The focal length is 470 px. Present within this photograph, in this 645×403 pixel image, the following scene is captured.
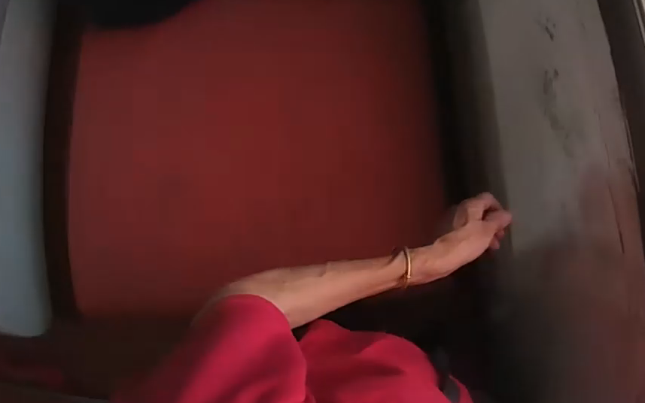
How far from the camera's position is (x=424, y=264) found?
0.47 meters

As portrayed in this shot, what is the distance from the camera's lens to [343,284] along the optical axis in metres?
0.45

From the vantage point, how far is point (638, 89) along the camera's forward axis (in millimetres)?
398

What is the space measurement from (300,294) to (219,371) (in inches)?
7.01

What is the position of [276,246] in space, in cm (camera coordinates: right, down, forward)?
(-9.4, 9.1, 95.1)

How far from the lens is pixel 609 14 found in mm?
435

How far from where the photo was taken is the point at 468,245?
479 mm

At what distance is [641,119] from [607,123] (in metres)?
0.08

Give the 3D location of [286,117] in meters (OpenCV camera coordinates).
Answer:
(-0.082, -0.179, 1.004)

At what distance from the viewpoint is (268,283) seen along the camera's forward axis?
41.5 centimetres

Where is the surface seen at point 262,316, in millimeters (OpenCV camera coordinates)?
(-46, 84, 336)

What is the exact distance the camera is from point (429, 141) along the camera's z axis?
1.00 m

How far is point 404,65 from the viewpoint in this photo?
39.37 inches

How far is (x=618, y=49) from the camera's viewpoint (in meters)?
0.43

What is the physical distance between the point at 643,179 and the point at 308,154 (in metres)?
0.69
